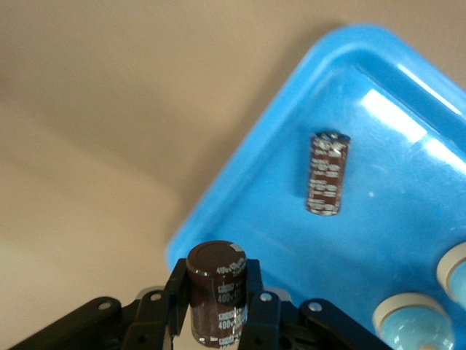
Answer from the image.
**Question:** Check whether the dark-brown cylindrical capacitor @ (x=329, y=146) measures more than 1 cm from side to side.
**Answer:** yes

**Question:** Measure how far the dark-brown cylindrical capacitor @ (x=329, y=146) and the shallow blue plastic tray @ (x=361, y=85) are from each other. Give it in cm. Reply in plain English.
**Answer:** The Euclidean distance from the dark-brown cylindrical capacitor @ (x=329, y=146) to the shallow blue plastic tray @ (x=361, y=85) measures 5.4 cm.

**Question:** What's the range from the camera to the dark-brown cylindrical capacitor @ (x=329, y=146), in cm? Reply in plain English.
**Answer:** The camera is separated from the dark-brown cylindrical capacitor @ (x=329, y=146) by 19.9 cm.

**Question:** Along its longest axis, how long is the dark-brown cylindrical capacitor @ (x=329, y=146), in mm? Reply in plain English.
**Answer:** In real life, the dark-brown cylindrical capacitor @ (x=329, y=146) is about 65 mm long.

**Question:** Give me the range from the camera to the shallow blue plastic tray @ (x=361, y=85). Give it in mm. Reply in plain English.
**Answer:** The camera sees the shallow blue plastic tray @ (x=361, y=85) at a depth of 208 mm.

